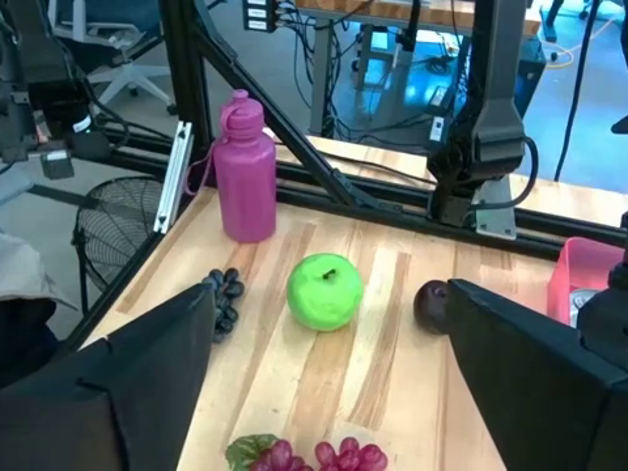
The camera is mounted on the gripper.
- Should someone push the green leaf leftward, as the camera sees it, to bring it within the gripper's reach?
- no
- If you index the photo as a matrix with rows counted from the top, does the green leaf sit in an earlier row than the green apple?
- no
